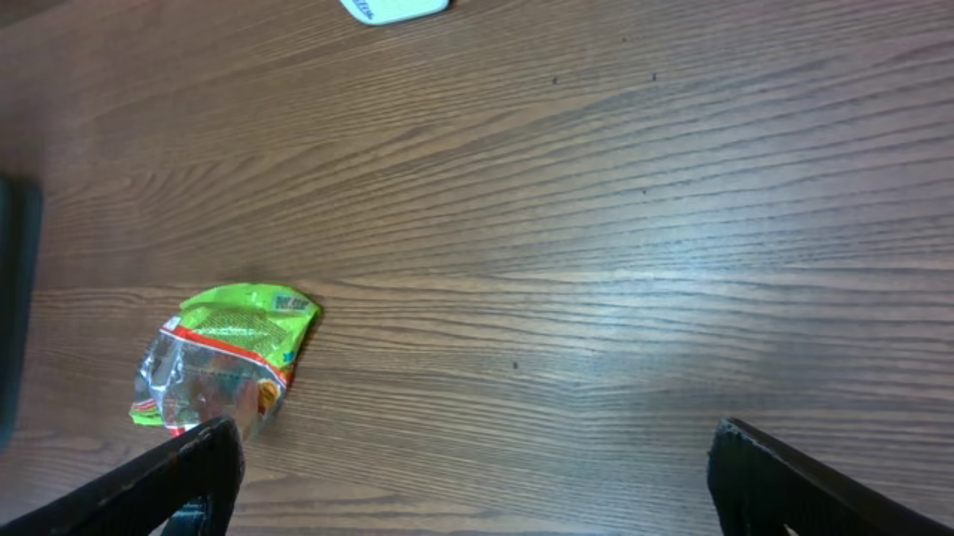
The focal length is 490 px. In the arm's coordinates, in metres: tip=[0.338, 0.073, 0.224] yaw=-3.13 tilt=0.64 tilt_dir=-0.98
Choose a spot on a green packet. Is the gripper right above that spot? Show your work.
Green packet: at (216, 367)
Where the gripper would land: (612, 354)
Offset right in the image: about -0.294 m
Offset up in the image: about -0.019 m
Image right, in the arm's axes = (cos(yaw), sin(yaw)) = (cos(-3.13), sin(-3.13)) = (-1.000, -0.012)
Image up, in the arm's axes = (-sin(yaw), cos(yaw)) = (0.012, -1.000)
Move = offset right * image right + offset up * image up = -0.294 * (-1.000, -0.012) + (-0.019) * (0.012, -1.000) = (0.294, 0.023) m
Target = tip + move = (0.338, 0.073) + (0.294, 0.023) = (0.632, 0.096) m
Distance to move = sqrt(0.294^2 + 0.023^2) = 0.295 m
Lined up (within 0.02 m)? 0.295 >= 0.02, so no
